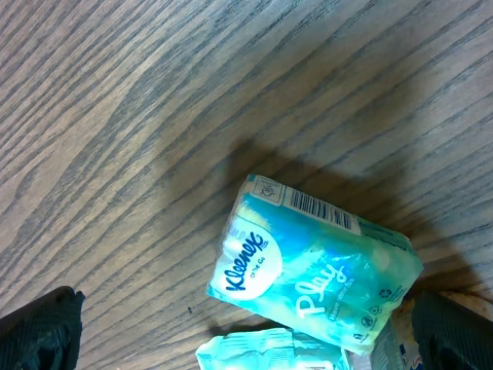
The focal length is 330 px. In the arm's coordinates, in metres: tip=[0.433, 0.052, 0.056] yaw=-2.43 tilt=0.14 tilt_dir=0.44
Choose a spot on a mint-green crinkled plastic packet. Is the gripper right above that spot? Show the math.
Mint-green crinkled plastic packet: pixel (315, 268)
Where the gripper would land: (266, 241)
Error right in the picture ≈ 0.019 m
Error up in the picture ≈ -0.010 m
Picture right, in the arm's axes = (cos(yaw), sin(yaw)) = (cos(-2.43), sin(-2.43)) = (-0.757, -0.653)
Picture up, in the arm's axes = (-sin(yaw), cos(yaw)) = (0.653, -0.757)
Move = error right × picture right + error up × picture up = 0.019 × (-0.757, -0.653) + (-0.010) × (0.653, -0.757) = (-0.021, -0.005) m
Target = tip + move = (0.433, 0.052) + (-0.021, -0.005) = (0.412, 0.047) m
Length of the move = √((-0.021)² + (-0.005)²) = 0.022 m
Lined up (within 0.02 m)? 0.022 ≥ 0.02, so no
